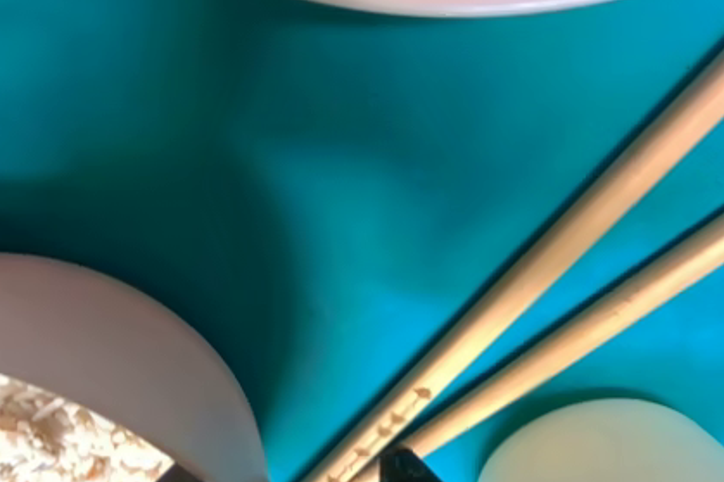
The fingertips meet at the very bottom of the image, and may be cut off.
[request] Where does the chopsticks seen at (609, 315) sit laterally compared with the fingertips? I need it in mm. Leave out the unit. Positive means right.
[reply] +64
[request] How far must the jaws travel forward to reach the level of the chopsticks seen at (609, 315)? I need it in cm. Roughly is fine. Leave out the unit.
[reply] 3
